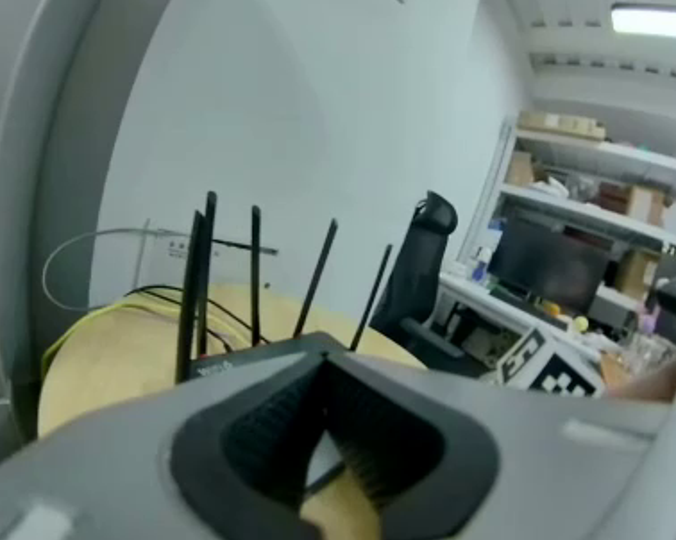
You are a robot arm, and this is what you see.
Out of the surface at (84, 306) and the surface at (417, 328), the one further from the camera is the surface at (417, 328).
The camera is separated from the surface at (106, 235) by 15.5in.
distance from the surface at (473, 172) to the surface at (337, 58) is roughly 54.4in
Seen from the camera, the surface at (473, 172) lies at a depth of 62.1in.
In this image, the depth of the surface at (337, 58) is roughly 19.9in.
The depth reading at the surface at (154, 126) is 14.3in.
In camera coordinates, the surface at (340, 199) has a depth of 27.5in.
